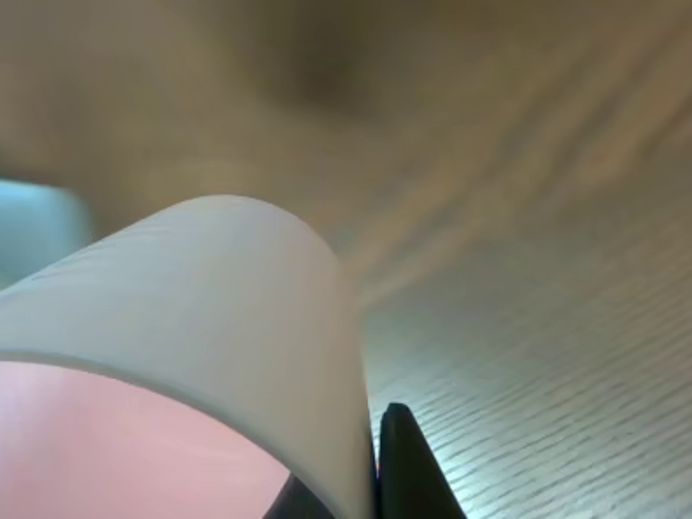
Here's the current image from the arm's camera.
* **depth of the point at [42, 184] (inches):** 11.0
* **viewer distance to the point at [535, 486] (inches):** 10.1
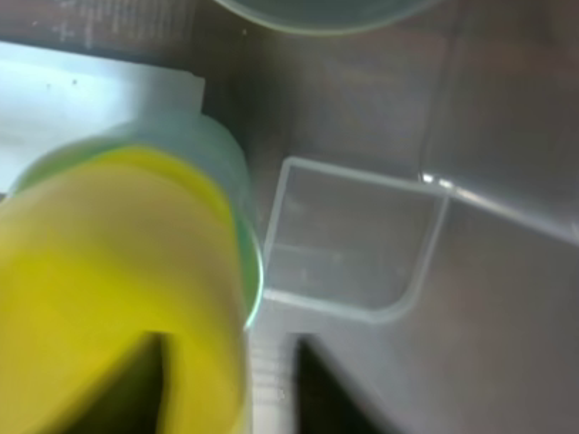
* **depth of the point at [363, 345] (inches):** 9.6
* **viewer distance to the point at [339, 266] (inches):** 9.1
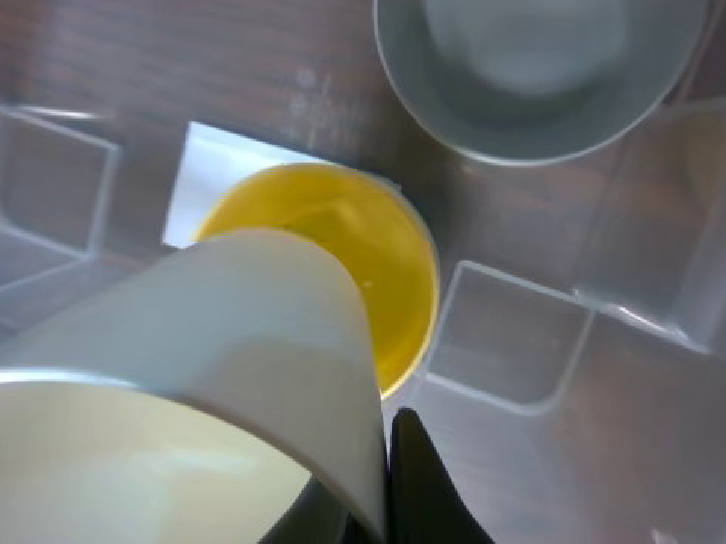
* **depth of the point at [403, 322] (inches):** 7.2
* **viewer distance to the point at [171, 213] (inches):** 11.3
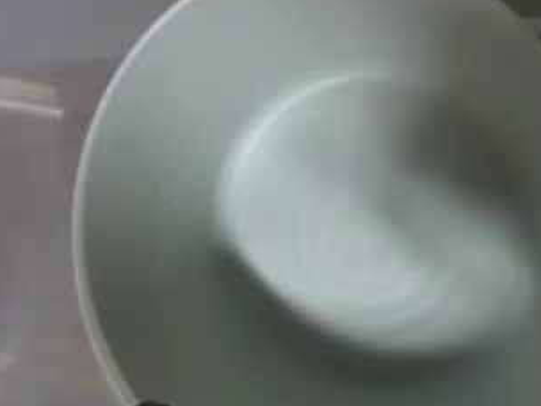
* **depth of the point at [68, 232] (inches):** 9.5
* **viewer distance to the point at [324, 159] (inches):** 6.8
